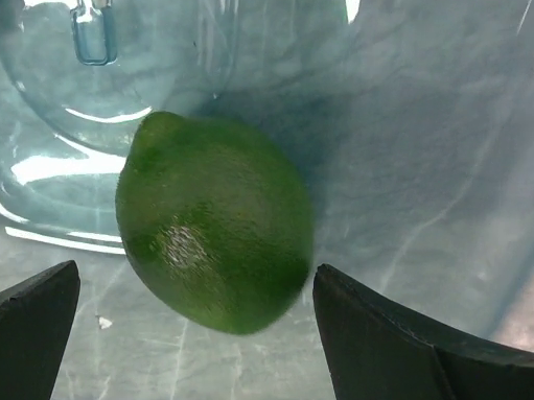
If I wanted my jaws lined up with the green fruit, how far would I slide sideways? 0.7 centimeters right.
